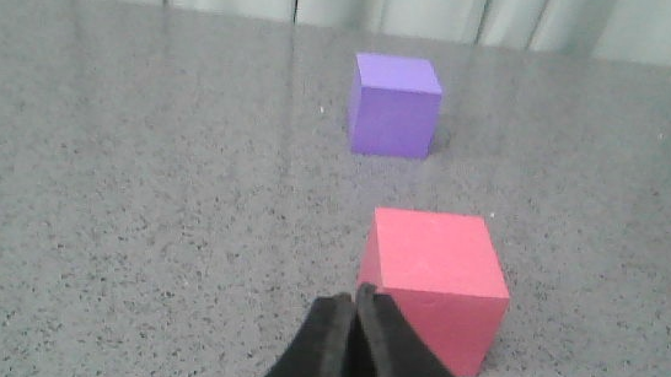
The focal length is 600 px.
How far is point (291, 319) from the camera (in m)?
0.32
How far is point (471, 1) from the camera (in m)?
0.66
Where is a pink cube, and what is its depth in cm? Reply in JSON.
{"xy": [434, 260], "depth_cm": 28.6}
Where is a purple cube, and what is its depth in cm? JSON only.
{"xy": [396, 91], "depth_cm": 43.6}
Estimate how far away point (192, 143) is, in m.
0.45
